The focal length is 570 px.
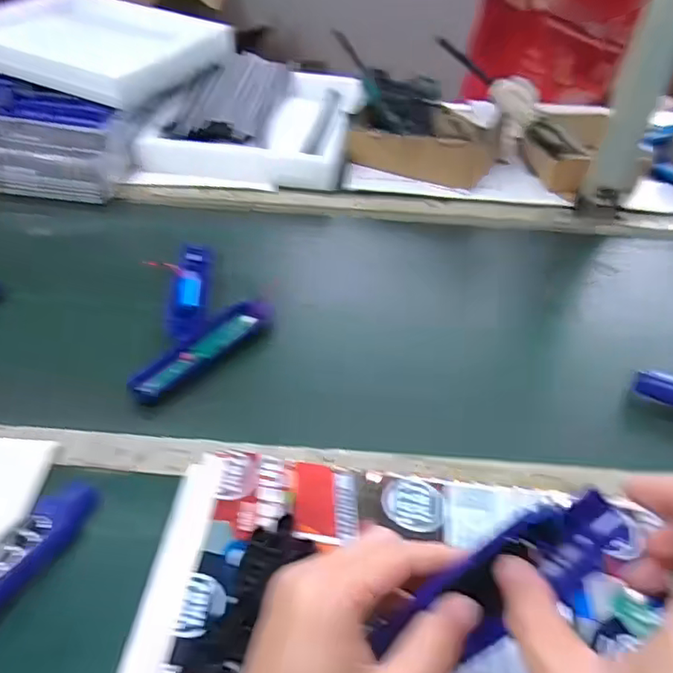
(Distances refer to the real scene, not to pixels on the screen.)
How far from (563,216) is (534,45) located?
49.6 centimetres

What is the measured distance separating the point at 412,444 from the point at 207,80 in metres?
0.71

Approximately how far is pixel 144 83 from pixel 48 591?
0.73 m

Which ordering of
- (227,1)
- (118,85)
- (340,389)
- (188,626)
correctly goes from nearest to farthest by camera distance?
(188,626)
(118,85)
(340,389)
(227,1)

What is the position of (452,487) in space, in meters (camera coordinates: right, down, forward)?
(0.090, 0.118, 0.449)

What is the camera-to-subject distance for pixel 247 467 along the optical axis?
44.7cm

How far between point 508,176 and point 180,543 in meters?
0.69

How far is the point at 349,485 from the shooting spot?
0.45m

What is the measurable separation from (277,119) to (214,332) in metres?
0.51

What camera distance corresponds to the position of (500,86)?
84.6cm

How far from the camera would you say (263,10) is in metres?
2.05

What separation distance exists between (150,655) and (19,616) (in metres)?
0.10

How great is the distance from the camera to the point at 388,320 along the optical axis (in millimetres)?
965

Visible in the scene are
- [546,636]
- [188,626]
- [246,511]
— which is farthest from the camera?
[246,511]

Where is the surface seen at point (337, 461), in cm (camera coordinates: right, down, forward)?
(0.1, 10.3, 47.4)

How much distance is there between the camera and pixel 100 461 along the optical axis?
0.47 metres

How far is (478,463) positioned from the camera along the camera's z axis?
1.626ft

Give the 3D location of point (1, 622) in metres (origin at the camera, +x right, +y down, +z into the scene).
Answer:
(-0.217, 0.185, 0.373)

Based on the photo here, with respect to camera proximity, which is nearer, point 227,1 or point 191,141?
point 191,141

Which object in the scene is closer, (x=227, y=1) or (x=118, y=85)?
(x=118, y=85)

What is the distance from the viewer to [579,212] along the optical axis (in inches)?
32.01

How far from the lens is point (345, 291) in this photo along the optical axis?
911mm

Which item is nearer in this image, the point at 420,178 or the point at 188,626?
the point at 188,626
